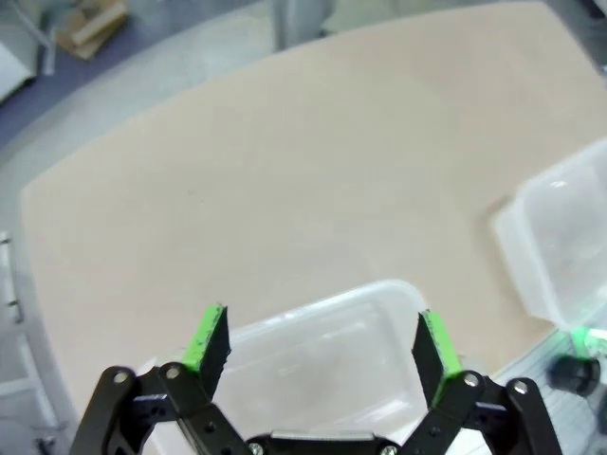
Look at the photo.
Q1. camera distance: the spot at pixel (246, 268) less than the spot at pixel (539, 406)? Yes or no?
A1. No.

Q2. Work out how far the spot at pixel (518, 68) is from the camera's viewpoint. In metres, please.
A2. That's 0.507 m.

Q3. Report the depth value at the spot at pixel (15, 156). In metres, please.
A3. It's about 1.475 m away.

